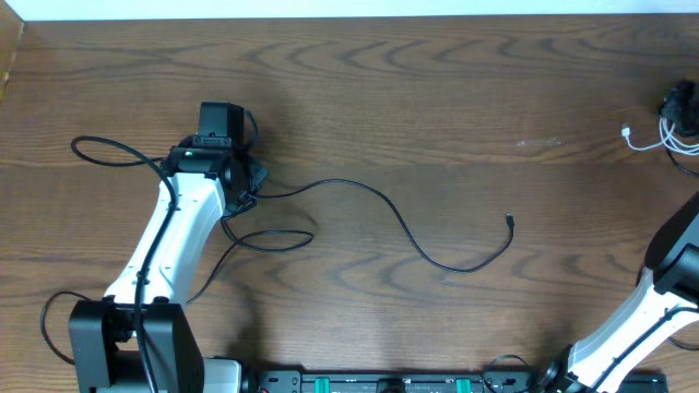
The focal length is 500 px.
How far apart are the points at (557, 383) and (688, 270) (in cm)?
25.5
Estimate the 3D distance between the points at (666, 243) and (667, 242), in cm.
0.2
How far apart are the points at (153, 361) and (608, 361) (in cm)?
53.8
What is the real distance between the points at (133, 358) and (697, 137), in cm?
86.5
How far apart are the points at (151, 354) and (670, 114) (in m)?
0.83
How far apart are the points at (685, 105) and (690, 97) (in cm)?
1.4
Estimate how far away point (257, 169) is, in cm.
76.9
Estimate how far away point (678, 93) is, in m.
0.82
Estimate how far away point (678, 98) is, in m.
0.80
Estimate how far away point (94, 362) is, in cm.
42.9
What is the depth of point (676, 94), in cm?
82.1
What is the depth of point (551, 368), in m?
0.70
